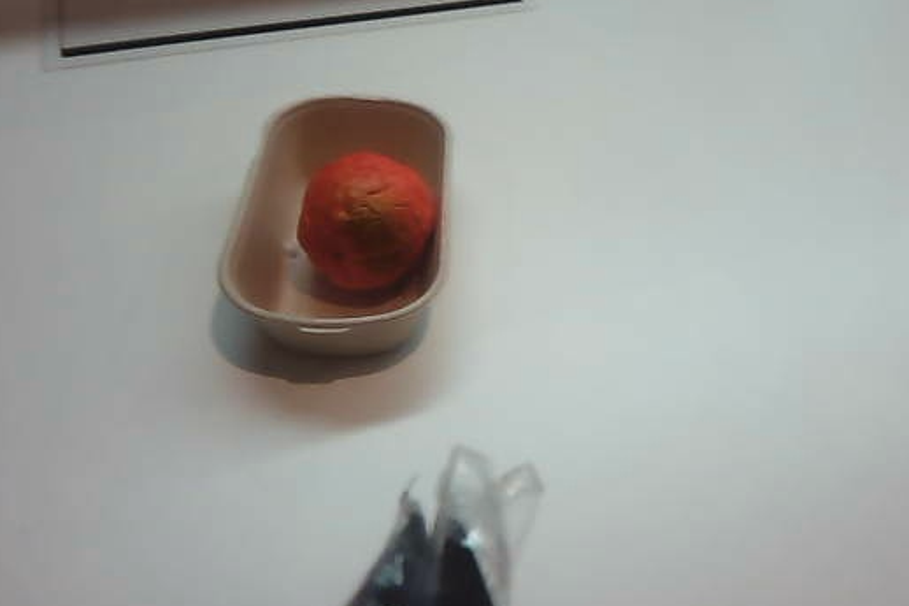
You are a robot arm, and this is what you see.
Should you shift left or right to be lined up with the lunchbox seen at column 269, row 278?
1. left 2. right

1

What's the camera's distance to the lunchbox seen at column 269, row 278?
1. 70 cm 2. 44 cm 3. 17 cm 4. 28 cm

2

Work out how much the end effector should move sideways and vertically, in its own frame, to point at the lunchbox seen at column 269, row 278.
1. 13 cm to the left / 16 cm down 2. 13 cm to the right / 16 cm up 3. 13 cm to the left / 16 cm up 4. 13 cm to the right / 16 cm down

1

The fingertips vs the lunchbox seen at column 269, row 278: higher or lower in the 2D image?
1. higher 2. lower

2

